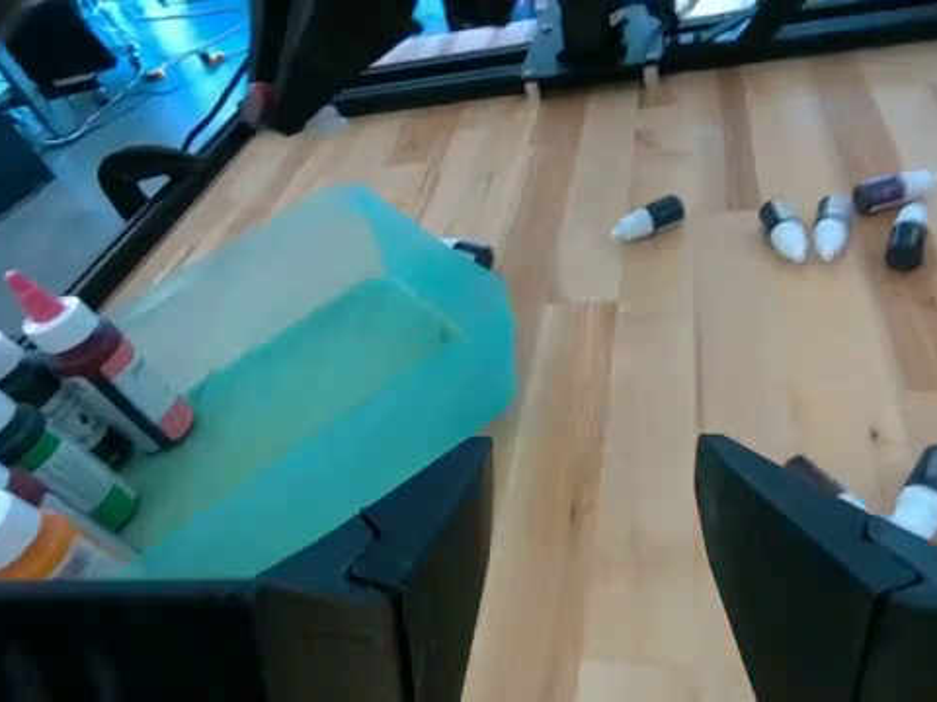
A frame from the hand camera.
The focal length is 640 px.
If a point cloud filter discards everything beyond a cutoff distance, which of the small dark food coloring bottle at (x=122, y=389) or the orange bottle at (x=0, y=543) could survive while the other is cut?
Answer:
the orange bottle
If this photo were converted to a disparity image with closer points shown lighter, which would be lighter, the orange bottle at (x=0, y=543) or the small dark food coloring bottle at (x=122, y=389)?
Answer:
the orange bottle
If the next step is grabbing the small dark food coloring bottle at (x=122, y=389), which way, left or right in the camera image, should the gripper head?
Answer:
left
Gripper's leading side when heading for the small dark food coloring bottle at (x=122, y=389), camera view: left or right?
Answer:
left
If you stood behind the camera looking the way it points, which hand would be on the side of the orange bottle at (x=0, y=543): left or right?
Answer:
left
